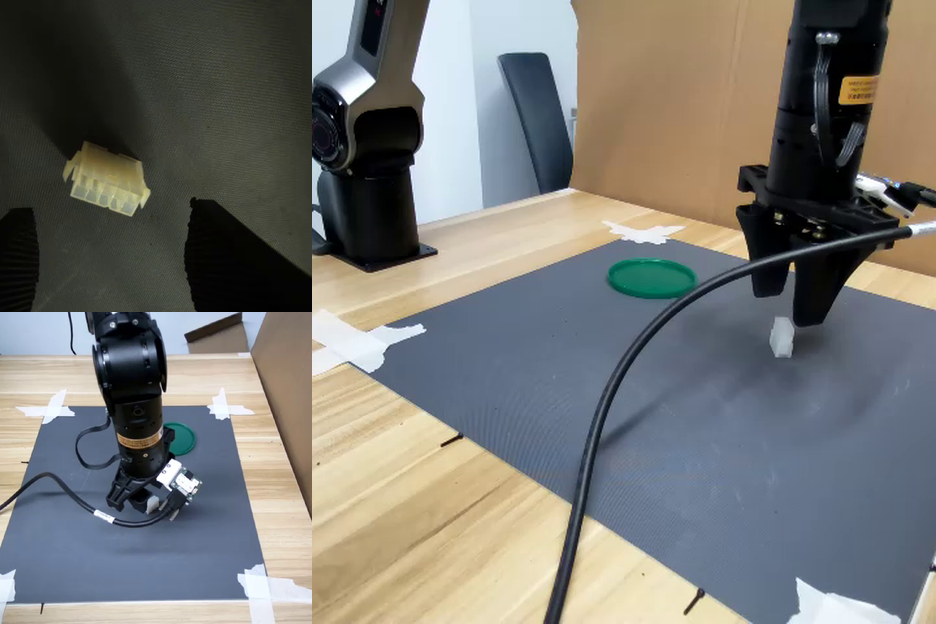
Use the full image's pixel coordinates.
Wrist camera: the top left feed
1. Need the white terminal located at <105, 180>'s length.
Around 1.4 inches.
